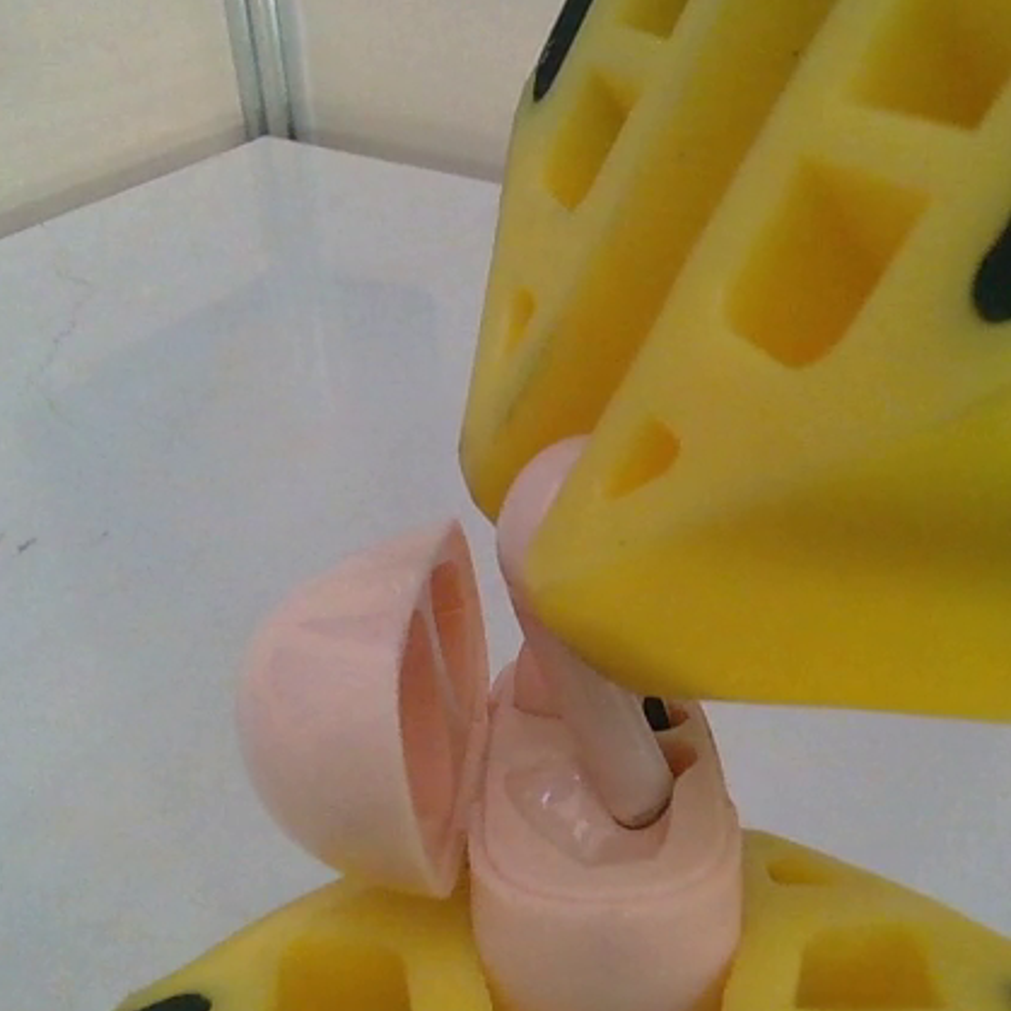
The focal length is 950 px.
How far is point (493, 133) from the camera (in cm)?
67.2
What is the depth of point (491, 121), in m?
0.667
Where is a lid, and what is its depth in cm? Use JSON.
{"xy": [363, 703], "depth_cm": 6.1}
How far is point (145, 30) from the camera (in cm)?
60.8
